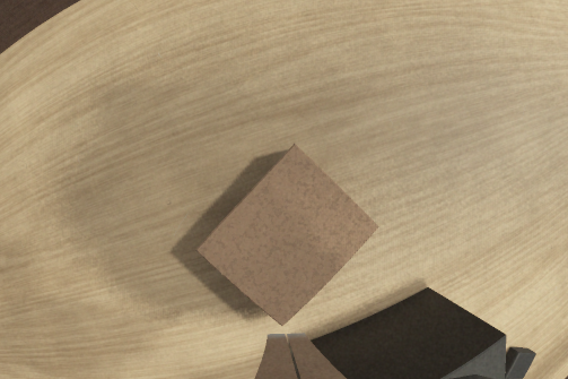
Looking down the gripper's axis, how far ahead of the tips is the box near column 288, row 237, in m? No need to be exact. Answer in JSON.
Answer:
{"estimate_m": 0.04}
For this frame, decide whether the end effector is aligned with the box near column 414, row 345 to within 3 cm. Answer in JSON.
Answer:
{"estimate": false}
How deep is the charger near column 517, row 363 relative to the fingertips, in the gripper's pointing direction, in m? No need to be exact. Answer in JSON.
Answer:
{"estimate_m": 0.05}
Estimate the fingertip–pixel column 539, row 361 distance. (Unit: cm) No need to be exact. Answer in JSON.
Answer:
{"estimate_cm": 31}
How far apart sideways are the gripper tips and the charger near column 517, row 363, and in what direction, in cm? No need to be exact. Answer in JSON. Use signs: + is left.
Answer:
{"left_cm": -22}
